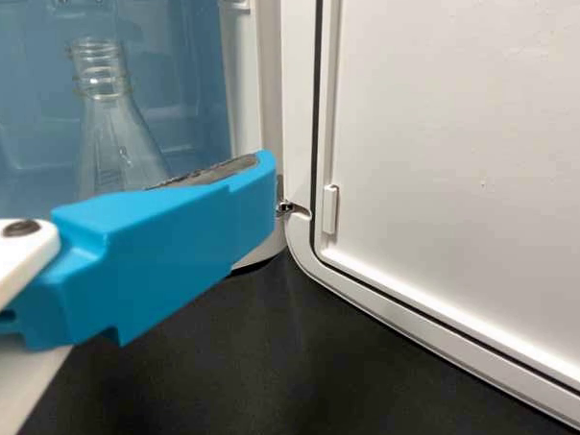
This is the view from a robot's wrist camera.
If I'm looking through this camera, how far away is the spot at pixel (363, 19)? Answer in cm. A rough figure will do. Around 21 cm.
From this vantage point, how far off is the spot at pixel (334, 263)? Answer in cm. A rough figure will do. The spot at pixel (334, 263) sits about 28 cm away.
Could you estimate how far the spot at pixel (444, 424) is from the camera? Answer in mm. Roughly 216 mm from the viewpoint.
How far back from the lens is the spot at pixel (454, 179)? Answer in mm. Roughly 208 mm from the viewpoint.
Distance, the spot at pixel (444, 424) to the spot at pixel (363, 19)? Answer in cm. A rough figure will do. Best guess: 21 cm.
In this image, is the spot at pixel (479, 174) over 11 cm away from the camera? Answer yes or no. Yes.
